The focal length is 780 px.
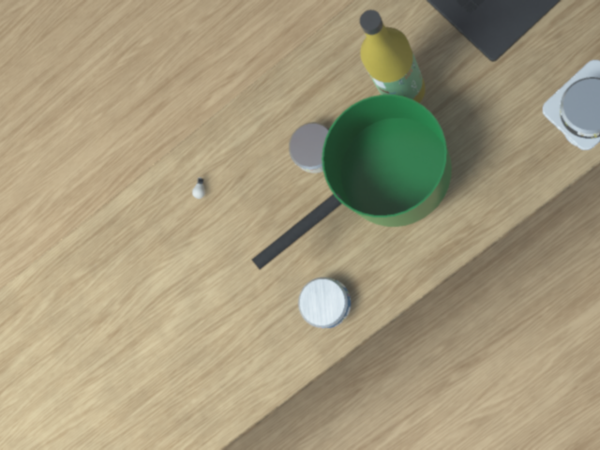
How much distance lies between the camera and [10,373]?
1.487m

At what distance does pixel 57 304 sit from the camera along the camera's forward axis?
58.34 inches

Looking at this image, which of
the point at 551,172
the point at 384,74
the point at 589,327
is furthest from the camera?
the point at 589,327

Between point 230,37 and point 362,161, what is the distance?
3.465 ft

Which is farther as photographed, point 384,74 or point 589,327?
point 589,327

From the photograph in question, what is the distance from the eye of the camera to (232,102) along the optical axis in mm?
1445

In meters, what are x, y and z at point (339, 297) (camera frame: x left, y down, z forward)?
(-0.066, 0.121, 1.296)

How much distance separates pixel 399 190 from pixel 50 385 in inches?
28.94

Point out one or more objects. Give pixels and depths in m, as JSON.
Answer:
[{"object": "bottle", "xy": [390, 59], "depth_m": 1.151}, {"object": "pot", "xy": [378, 167], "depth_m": 1.344}, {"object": "can", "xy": [324, 303], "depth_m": 1.302}]

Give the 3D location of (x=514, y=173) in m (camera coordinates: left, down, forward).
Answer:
(-0.354, -0.085, 1.281)

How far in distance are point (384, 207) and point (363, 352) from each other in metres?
0.775

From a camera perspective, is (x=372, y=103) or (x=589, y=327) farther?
(x=589, y=327)

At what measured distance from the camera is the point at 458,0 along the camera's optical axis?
4.399 feet

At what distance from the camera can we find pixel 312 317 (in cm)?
130.4

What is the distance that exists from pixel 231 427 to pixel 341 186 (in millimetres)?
458

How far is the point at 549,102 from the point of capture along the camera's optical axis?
1.157 meters

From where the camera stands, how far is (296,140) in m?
1.361

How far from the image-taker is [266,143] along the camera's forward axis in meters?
1.414
